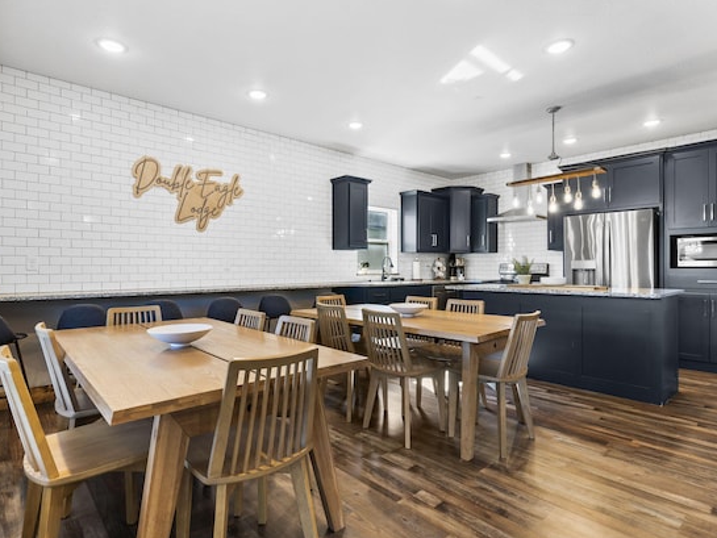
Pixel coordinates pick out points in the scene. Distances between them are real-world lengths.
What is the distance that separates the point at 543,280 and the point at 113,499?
5012 millimetres

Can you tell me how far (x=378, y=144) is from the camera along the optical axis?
584cm

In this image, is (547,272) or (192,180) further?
(547,272)

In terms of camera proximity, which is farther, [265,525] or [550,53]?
[550,53]

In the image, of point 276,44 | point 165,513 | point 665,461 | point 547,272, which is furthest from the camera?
point 547,272

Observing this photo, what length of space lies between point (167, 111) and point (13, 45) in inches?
56.5

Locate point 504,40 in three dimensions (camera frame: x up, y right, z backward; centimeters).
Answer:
(166, 105, -318)

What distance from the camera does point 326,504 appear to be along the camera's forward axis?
193cm

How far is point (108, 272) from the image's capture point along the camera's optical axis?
406 centimetres

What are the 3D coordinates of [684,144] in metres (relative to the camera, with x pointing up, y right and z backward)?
(1.59, 4.14, -5.71)

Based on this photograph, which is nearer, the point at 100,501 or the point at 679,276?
the point at 100,501

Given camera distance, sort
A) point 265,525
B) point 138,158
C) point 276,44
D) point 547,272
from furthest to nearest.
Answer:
point 547,272, point 138,158, point 276,44, point 265,525

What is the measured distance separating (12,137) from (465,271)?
6798 millimetres

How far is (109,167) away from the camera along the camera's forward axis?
160 inches

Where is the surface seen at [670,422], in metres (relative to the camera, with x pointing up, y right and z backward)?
(-1.15, 2.33, -3.38)

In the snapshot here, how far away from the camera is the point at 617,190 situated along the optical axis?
18.9 feet

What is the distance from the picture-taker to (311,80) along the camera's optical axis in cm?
386

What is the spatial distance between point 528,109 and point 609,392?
113 inches

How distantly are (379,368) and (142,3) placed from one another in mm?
2855

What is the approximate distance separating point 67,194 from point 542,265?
6.43 meters

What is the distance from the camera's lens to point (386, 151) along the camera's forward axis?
20.5 ft

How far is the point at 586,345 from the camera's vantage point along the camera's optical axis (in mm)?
4149

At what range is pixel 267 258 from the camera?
536 centimetres
